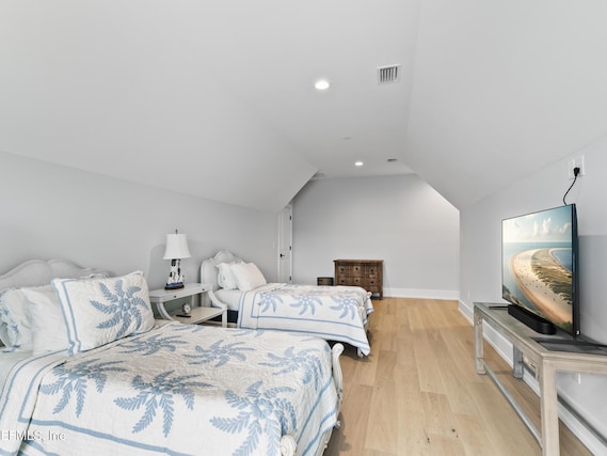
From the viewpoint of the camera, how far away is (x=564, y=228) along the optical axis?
181 cm

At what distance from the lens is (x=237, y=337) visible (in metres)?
2.03

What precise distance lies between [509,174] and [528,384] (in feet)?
6.10

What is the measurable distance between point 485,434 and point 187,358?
2.00 metres

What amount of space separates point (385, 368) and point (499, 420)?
1022 millimetres

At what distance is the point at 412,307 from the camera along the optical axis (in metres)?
5.74

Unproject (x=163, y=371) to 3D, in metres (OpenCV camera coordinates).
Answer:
(-0.72, 0.73, 1.52)

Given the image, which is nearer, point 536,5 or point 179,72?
point 536,5

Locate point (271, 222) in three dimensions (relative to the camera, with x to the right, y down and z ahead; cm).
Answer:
(-67, -11, 623)

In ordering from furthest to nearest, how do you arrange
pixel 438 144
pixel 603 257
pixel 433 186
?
1. pixel 433 186
2. pixel 438 144
3. pixel 603 257

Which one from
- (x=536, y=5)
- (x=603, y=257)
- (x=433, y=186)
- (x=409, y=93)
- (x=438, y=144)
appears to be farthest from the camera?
(x=433, y=186)

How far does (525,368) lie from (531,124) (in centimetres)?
212

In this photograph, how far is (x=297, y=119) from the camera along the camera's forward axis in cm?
344

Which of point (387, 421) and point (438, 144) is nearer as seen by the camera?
point (387, 421)

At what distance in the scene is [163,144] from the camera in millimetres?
2804

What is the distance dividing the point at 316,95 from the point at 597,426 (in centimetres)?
305

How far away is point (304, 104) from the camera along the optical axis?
3.05m

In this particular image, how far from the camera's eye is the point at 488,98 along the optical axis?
209 cm

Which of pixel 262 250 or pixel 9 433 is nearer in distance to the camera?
pixel 9 433

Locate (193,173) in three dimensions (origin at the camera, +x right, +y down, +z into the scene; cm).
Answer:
(-128, -63, 346)

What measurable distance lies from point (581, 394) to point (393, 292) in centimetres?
475

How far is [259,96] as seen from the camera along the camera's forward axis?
2.88 meters

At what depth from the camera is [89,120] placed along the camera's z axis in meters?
2.14
